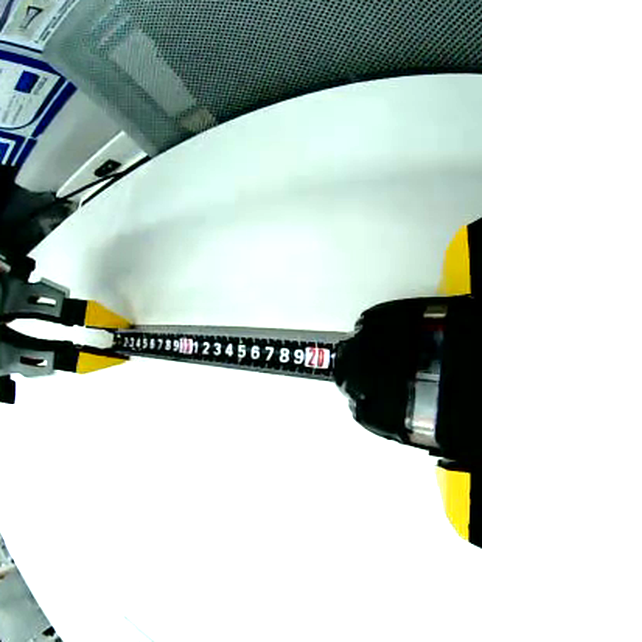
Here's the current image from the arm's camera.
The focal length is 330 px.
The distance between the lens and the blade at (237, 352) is 207 mm.
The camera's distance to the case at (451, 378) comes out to 70 mm.
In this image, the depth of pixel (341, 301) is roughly 176 mm.
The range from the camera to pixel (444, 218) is 145 mm.
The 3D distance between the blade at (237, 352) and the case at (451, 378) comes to 148 mm.
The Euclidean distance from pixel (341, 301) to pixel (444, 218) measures 74 mm.
